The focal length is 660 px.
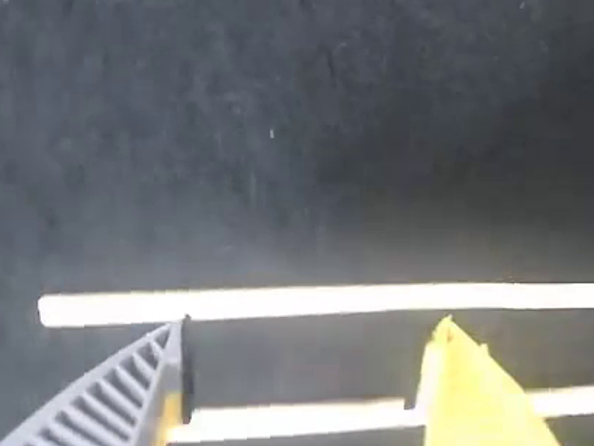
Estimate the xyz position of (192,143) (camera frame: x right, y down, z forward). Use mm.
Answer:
(-27, -21, 173)

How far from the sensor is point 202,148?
17.2 centimetres

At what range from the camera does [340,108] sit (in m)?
0.165

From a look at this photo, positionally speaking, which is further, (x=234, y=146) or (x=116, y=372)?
(x=234, y=146)

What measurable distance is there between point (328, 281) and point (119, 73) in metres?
0.079

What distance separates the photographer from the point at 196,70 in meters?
0.172

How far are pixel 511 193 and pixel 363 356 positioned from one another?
2.11 inches

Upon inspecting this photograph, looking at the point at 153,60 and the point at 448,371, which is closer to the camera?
the point at 448,371

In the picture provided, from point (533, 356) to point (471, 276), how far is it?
0.079 ft

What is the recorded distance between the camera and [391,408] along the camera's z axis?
0.557ft

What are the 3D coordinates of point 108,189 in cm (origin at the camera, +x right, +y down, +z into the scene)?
(-5.2, -0.9, 17.8)

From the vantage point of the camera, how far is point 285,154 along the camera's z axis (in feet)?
0.553

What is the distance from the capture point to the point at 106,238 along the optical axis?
178mm

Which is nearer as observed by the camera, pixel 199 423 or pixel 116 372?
pixel 116 372

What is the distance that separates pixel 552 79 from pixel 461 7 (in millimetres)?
27

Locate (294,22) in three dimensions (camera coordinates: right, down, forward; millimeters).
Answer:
(-1, -50, 167)

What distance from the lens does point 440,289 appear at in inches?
6.48

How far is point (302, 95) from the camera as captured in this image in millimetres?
167

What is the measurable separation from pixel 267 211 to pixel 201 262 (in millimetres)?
23

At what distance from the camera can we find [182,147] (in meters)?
0.173

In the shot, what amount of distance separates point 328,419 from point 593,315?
0.225ft
